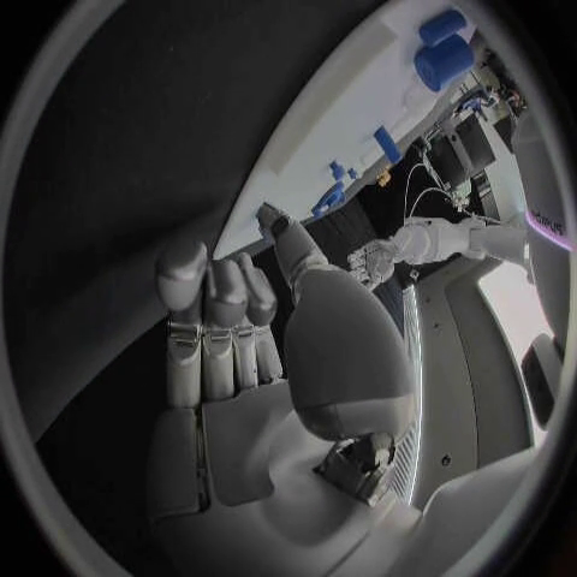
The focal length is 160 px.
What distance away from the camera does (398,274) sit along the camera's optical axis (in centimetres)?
272.4

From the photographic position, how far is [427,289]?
86.16 inches

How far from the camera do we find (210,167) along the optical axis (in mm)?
72

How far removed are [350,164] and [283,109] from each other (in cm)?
17.0

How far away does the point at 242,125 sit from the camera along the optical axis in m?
0.062

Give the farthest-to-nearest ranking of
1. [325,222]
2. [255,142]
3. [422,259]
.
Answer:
[325,222], [422,259], [255,142]

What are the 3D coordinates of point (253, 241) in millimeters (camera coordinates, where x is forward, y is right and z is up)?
(214, -41, 52)

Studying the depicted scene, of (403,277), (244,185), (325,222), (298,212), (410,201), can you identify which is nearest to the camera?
(244,185)

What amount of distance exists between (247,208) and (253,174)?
0.032 metres

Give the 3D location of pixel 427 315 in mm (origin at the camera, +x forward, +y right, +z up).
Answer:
(1965, 2275, -341)

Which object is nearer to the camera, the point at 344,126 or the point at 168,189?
the point at 168,189

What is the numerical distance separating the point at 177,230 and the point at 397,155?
0.669 feet

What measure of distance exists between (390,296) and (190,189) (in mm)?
2529

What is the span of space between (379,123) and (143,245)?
208 millimetres

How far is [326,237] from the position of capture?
137.1 cm

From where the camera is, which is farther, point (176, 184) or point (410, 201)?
point (410, 201)

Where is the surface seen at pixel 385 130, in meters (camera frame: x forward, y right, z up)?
(0.117, 0.104, 0.130)

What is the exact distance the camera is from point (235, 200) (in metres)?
0.115

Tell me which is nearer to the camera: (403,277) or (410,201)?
(410,201)

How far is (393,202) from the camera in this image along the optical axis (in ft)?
7.410

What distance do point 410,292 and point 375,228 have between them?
1217mm

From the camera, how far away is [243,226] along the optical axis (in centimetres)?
15.0

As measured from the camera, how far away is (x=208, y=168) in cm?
7.1
